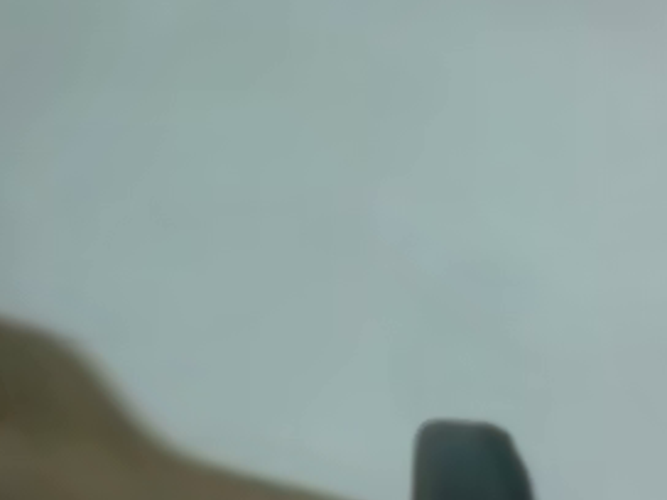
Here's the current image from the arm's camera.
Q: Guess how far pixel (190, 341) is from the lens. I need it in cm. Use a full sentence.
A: In this image, the depth of pixel (190, 341) is roughly 43.1 cm.
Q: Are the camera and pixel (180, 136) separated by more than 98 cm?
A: No.
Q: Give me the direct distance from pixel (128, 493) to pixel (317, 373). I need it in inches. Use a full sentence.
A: The Euclidean distance from pixel (128, 493) to pixel (317, 373) measures 17.1 in.
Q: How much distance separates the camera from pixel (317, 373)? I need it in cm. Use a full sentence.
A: The distance from the camera to pixel (317, 373) is 42.5 cm.
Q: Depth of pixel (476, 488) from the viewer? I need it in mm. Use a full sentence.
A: The depth of pixel (476, 488) is 113 mm.
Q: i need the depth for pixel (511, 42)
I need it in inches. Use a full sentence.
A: Pixel (511, 42) sits 17.2 in from the camera.
